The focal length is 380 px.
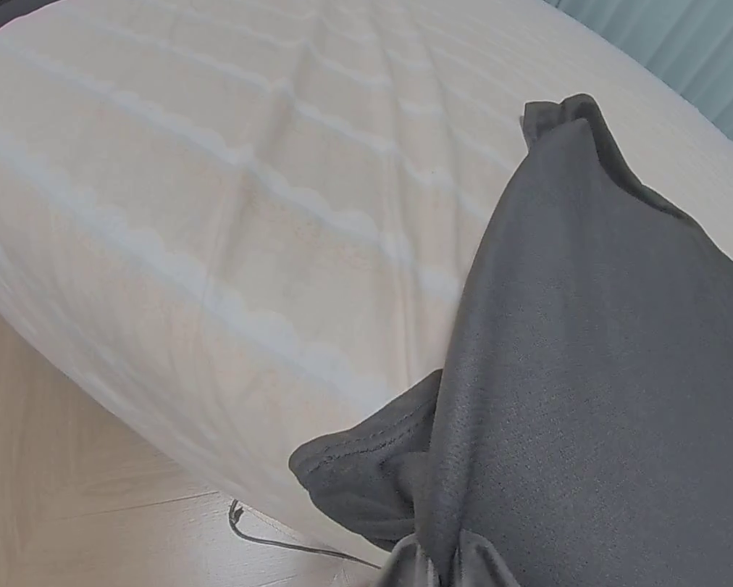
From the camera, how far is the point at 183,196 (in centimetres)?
19.5

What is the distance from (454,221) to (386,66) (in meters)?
0.193

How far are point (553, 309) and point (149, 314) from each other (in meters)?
0.200

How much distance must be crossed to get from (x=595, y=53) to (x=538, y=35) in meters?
0.235

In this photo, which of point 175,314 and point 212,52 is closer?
point 175,314

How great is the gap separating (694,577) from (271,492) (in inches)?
9.32

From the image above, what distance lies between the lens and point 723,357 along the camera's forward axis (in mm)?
207

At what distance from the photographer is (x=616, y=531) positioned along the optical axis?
12.1 cm

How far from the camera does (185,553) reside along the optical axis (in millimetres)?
408

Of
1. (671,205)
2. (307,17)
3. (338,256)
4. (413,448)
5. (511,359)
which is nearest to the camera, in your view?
(413,448)

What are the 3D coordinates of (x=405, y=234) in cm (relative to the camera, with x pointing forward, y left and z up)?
(20.5, -2.1, 3.2)

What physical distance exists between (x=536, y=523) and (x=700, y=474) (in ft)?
0.437

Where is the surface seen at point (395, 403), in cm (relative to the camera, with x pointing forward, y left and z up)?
(15.5, -1.2, -4.6)

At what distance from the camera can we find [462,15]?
0.518m

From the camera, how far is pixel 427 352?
0.549 feet

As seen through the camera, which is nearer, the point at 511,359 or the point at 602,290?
the point at 511,359

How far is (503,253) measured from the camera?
0.191 meters

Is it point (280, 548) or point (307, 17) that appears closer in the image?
point (307, 17)

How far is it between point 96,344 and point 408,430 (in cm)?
17.0

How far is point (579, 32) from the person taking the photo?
2.713ft

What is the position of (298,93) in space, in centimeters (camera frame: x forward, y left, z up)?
(26.2, 5.2, 14.4)

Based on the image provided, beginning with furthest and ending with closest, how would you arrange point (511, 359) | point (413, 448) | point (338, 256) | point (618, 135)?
point (618, 135) > point (338, 256) > point (511, 359) > point (413, 448)

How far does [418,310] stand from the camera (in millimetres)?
180
